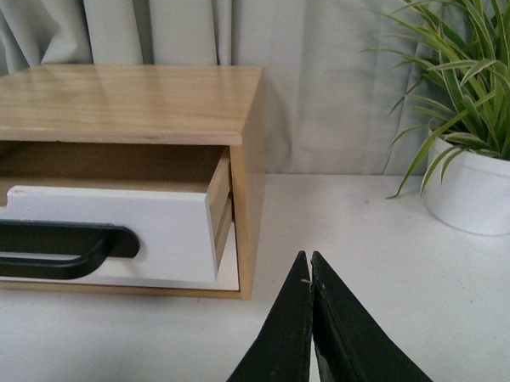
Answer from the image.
quick check: the drawer at (171, 230) left or right of the tool tip
a) right
b) left
Answer:
b
Along the tool's pointing axis, how far past the tip is the drawer at (171, 230)?
a) 7.3 centimetres
b) 11.1 centimetres
Answer:
b
